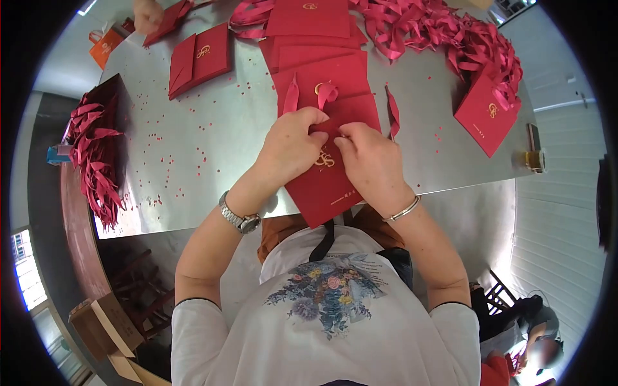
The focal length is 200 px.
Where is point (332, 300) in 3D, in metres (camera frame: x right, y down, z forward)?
(0.028, 0.135, 0.249)

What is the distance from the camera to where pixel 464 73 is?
0.29 metres

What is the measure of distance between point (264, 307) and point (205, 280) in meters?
0.09

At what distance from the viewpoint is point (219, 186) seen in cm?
31.6

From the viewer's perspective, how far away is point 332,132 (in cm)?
26.2

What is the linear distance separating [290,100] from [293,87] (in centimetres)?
2.1

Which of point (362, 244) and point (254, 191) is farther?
point (362, 244)

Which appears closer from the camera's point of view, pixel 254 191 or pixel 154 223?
pixel 254 191

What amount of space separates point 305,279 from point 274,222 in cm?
21.6

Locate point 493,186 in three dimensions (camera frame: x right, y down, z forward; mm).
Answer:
(1517, -138, 1121)

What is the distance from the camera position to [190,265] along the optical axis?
8.79 inches

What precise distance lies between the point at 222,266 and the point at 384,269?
10.42 inches

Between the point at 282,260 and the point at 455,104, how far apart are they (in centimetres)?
52.7

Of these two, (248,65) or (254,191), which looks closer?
(254,191)

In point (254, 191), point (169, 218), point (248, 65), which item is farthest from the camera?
point (169, 218)

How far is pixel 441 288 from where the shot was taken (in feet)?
0.78

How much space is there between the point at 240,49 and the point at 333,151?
29.0 centimetres

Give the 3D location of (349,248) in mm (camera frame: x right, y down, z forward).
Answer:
(73, 89, 374)

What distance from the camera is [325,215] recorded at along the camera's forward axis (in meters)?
0.31

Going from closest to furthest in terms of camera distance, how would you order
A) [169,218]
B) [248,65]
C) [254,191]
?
[254,191] → [248,65] → [169,218]

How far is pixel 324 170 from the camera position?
290 mm

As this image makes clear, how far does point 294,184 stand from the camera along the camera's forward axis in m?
0.30

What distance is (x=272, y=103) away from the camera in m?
0.30
